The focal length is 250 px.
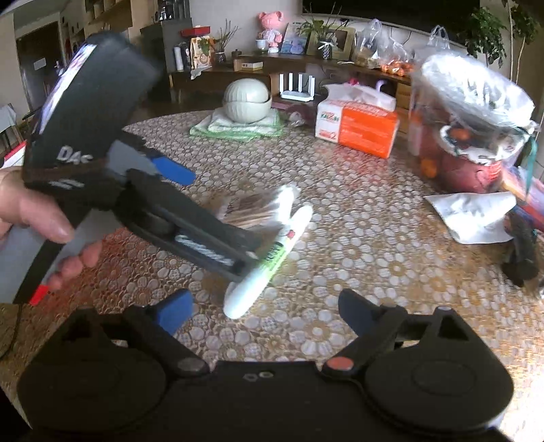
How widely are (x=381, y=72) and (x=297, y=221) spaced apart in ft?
4.59

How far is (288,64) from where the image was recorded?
1.48 m

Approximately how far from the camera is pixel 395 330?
7.2cm

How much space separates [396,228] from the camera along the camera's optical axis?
0.26 meters

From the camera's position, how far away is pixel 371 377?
4.8cm

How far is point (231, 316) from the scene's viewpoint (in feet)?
0.59

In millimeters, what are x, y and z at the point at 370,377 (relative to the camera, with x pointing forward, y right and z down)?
(48, 24, 34)

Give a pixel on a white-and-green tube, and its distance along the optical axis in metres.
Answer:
[268,260], 0.207 metres

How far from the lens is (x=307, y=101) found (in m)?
1.56

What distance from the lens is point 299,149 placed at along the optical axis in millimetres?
381

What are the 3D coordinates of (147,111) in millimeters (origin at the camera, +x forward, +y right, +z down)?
(2112, -1188, -1203)

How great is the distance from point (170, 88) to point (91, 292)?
2495mm

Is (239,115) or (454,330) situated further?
(239,115)

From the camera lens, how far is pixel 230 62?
1822 millimetres

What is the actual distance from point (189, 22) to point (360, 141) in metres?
2.55

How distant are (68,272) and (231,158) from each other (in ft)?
0.93

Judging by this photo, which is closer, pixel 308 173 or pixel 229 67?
pixel 308 173

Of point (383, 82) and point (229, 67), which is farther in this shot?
point (229, 67)
